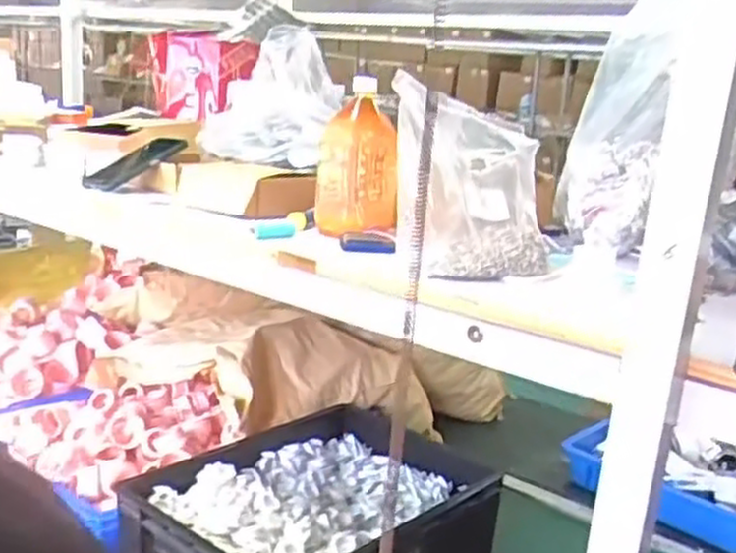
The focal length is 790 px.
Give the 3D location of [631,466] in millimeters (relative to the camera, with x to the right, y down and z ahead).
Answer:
(207, 150, 612)

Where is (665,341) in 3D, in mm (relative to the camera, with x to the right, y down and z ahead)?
(221, 48, 576)

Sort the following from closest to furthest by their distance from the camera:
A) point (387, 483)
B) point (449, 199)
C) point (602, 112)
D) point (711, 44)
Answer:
point (711, 44), point (449, 199), point (602, 112), point (387, 483)

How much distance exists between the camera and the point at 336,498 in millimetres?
1201

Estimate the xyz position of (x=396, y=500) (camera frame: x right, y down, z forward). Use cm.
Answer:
(4.5, 34.8, 122.3)

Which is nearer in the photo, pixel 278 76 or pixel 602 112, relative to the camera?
pixel 602 112

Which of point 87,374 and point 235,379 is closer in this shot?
point 235,379

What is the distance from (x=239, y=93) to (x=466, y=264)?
2.794 feet

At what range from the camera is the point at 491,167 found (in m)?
0.91

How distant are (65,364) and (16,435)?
0.969 feet

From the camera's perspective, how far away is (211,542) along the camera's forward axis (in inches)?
39.76

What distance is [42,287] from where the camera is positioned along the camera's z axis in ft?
6.25

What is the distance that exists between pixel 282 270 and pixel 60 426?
1.883 ft

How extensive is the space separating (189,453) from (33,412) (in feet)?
0.91

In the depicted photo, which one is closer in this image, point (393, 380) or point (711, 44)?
point (711, 44)

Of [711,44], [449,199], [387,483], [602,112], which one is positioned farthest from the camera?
[387,483]

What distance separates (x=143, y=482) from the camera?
45.96 inches

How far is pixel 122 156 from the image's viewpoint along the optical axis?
4.333 ft

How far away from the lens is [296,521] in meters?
1.08

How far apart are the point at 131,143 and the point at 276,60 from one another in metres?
0.35

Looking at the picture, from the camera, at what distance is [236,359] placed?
4.318 ft

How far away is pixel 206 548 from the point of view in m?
0.98

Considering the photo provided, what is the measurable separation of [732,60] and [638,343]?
21.2cm
